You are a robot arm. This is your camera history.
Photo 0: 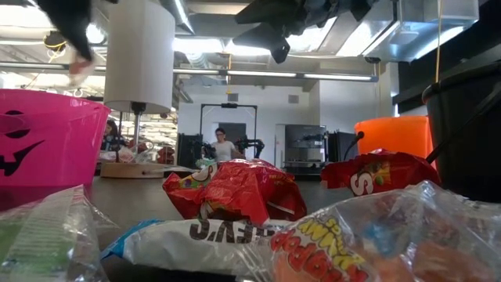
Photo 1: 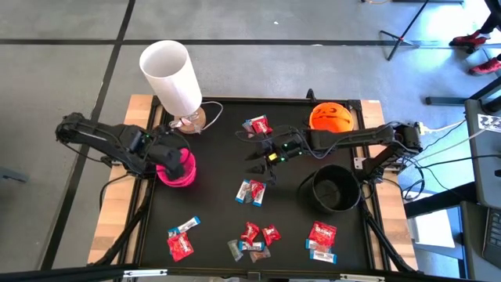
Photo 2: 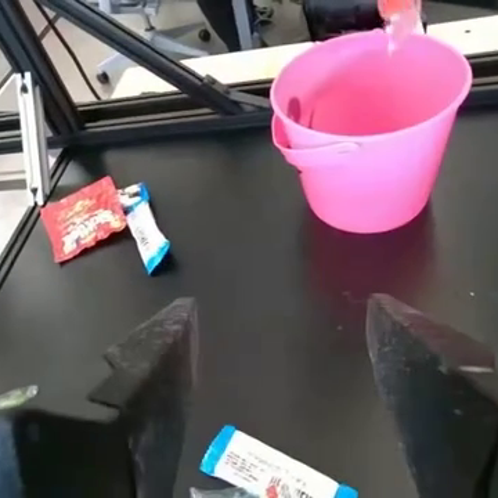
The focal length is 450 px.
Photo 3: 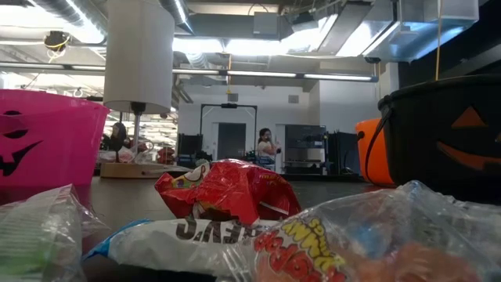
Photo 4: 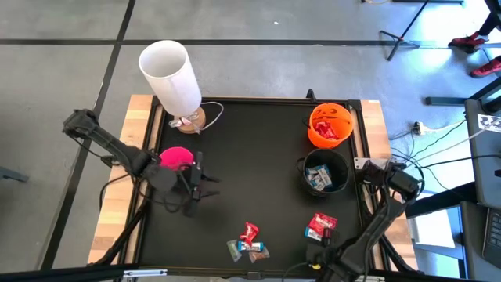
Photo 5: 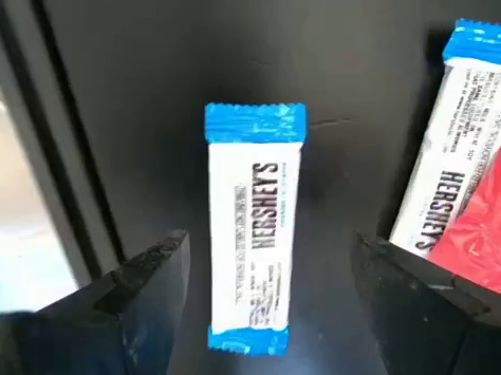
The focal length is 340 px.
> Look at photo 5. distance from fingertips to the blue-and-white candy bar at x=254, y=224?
0.9 centimeters
